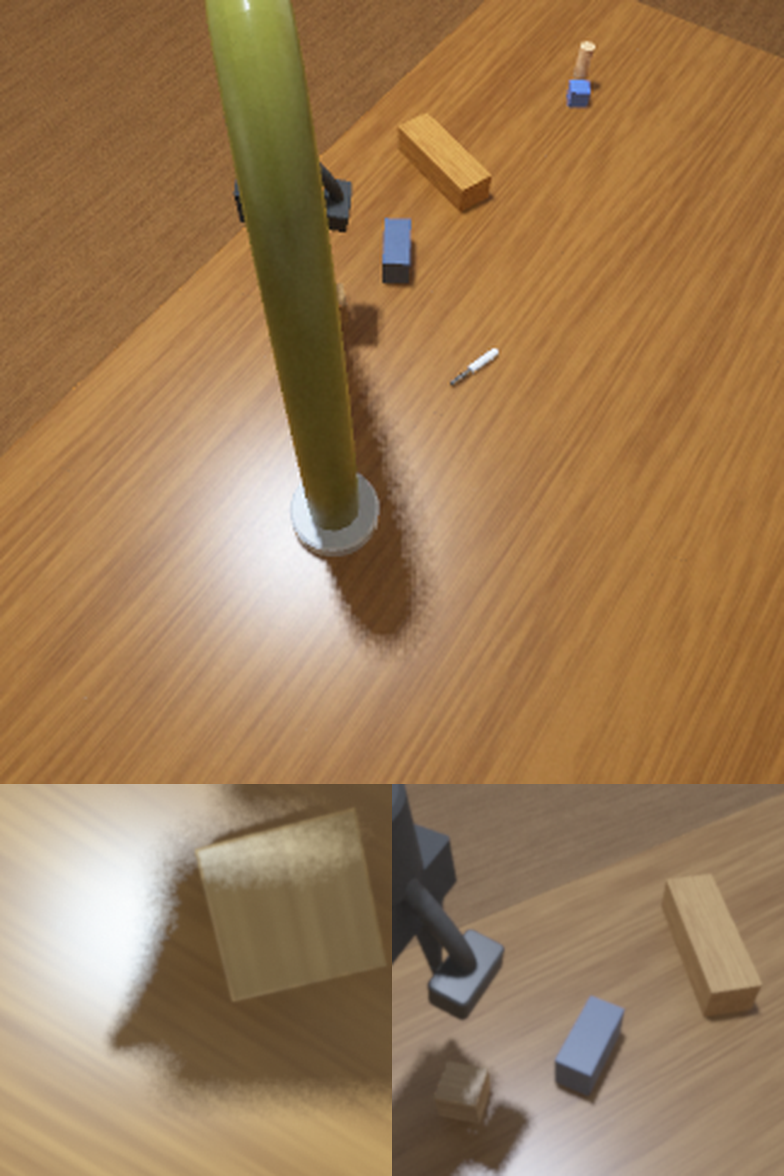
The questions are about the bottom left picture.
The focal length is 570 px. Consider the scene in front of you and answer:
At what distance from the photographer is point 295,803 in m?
0.145

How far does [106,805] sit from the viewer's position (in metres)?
0.147

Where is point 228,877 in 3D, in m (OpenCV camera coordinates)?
(0.007, -0.021, 0.117)

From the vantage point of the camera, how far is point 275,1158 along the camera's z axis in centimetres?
16.7

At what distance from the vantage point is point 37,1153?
0.556ft

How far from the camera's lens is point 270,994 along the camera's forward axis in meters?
0.156

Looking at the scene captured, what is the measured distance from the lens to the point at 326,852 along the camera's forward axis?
115 mm

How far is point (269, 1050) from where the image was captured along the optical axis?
0.160 meters

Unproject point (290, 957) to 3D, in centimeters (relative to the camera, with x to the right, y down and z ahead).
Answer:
(2.0, -0.5, 12.0)

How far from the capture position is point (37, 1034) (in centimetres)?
16.2

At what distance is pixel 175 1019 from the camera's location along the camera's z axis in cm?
15.9

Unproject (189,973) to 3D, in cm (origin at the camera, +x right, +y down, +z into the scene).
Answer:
(-0.2, -0.2, 15.6)
